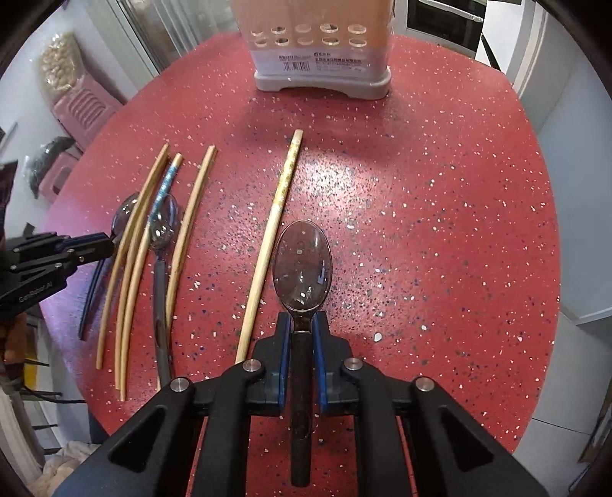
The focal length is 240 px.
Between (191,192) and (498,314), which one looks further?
(191,192)

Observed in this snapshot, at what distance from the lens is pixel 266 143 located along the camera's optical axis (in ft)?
0.620

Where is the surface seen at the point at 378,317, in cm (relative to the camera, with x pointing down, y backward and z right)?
(3.3, -13.1, 4.6)

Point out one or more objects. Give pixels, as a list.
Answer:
- pink slatted plastic stool (84, 107)

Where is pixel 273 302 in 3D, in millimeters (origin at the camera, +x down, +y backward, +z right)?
(25, -143, -16)

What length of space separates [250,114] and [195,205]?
0.395ft

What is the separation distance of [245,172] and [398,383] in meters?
0.179

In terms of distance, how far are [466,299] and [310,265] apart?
0.105 meters

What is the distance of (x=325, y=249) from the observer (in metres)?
0.128

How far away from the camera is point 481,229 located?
13.6 centimetres

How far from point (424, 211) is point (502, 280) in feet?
0.260

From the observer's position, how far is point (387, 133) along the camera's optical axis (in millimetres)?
176

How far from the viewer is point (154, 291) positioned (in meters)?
0.149

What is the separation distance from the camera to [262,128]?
198 millimetres

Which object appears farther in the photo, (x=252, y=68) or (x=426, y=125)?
(x=252, y=68)

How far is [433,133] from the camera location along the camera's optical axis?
17.0cm

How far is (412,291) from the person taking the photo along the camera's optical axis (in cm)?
13.2

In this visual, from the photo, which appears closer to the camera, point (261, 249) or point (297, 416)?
point (297, 416)
